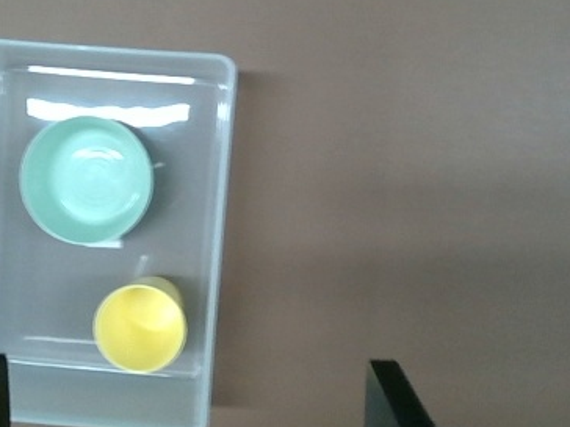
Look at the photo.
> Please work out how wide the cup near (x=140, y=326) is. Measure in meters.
about 0.081 m
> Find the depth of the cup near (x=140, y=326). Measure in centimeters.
about 55.7 cm
